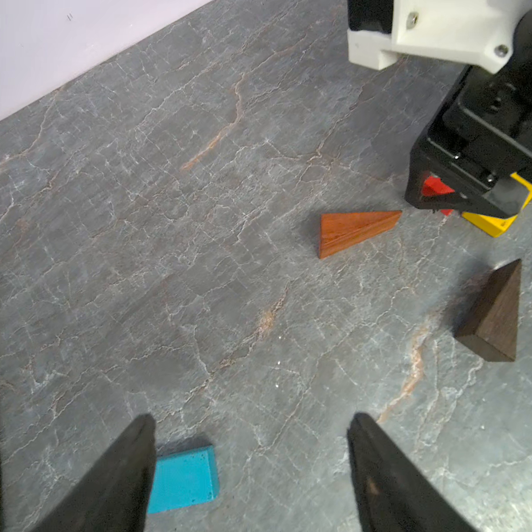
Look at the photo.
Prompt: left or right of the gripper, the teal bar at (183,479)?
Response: Left.

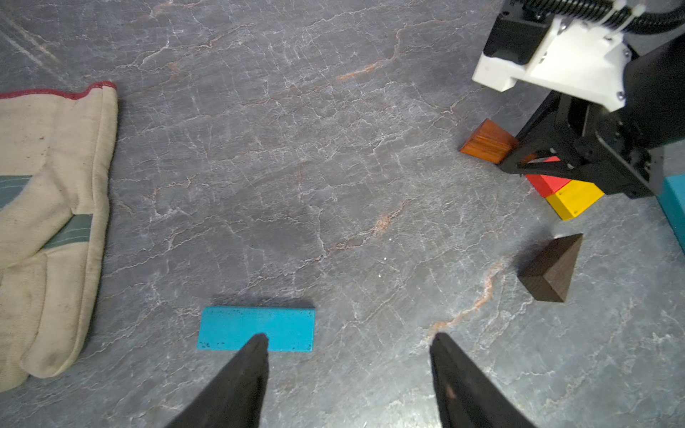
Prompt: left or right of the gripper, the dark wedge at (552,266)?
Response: Right.

